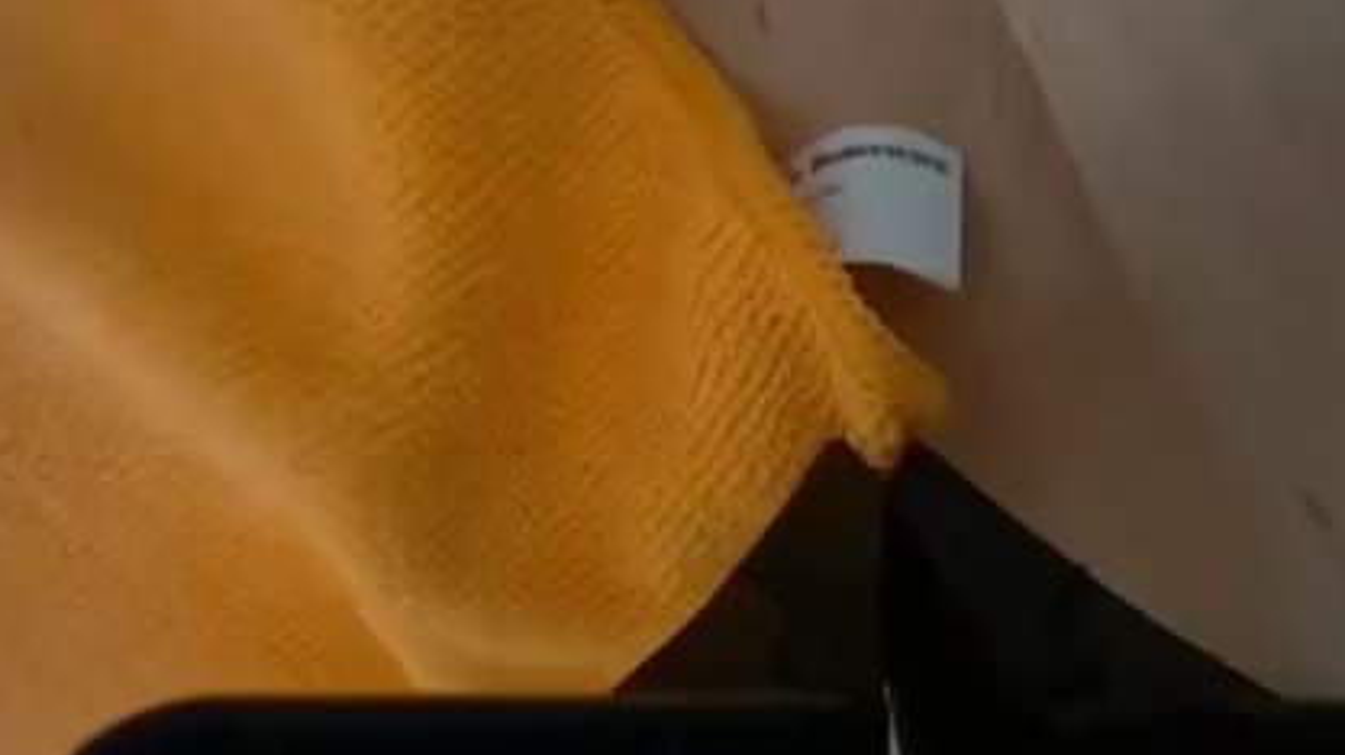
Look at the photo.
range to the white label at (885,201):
11 cm
